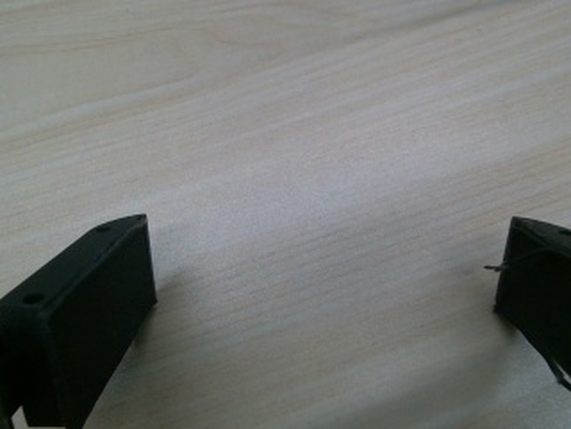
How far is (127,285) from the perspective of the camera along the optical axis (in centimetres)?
8.0

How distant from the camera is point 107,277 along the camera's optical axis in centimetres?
7.3

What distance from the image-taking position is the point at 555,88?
13.3 cm

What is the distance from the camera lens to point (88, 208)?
0.380 ft

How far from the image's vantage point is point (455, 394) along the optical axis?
0.308 ft

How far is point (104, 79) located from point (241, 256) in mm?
85

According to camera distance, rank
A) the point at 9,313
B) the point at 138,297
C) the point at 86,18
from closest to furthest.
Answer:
the point at 9,313
the point at 138,297
the point at 86,18

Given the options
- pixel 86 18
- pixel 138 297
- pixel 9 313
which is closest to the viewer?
pixel 9 313

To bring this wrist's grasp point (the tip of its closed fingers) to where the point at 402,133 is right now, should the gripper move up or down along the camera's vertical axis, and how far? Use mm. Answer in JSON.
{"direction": "up", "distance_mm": 34}

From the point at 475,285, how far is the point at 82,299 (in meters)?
0.10

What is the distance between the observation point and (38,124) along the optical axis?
130 mm

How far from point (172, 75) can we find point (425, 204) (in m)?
0.10

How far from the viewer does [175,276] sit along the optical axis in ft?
0.35

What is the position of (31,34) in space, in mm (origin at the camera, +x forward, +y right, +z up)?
(150, -98, 69)

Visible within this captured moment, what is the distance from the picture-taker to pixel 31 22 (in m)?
0.15

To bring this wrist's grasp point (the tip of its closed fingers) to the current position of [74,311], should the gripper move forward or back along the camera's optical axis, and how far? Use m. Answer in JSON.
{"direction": "back", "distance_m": 0.050}

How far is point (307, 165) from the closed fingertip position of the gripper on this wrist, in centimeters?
2.4

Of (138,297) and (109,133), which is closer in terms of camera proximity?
(138,297)

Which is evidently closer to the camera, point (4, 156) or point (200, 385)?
point (200, 385)

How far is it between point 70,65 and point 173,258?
0.289 ft

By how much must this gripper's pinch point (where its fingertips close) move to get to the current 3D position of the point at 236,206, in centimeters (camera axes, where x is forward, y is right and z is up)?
(0.2, -2.6, 1.0)

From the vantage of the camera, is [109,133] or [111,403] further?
[109,133]

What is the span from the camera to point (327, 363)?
97 millimetres

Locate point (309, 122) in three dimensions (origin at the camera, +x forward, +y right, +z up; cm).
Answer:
(12.8, 0.8, 3.0)

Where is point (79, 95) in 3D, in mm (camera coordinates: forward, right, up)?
(135, -72, 41)

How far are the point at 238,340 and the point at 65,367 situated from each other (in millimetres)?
45

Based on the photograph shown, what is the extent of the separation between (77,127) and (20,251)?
44mm
